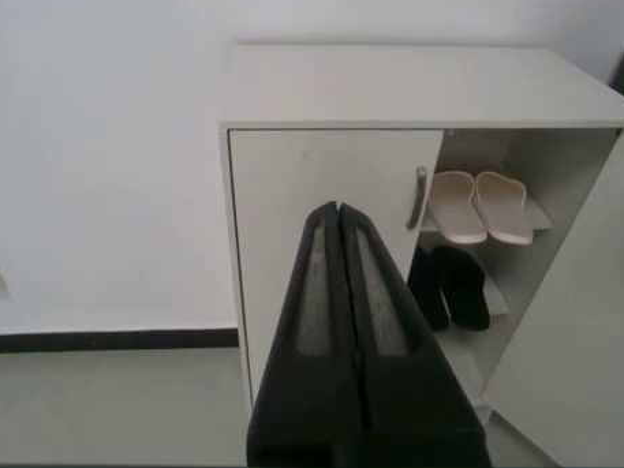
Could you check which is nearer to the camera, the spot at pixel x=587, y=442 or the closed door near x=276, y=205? closed door near x=276, y=205
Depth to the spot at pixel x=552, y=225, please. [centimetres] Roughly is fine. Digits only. 61
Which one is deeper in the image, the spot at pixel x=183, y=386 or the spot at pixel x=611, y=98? spot at pixel x=183, y=386
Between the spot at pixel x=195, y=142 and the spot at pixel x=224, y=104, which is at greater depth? spot at pixel x=195, y=142
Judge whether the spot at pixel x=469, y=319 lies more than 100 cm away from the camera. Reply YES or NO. NO
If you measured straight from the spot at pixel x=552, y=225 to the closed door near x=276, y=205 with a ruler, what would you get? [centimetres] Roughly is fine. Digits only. 39
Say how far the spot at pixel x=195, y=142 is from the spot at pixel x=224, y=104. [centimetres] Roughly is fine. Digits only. 27
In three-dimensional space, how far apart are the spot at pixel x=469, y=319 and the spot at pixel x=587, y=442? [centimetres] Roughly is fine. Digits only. 25
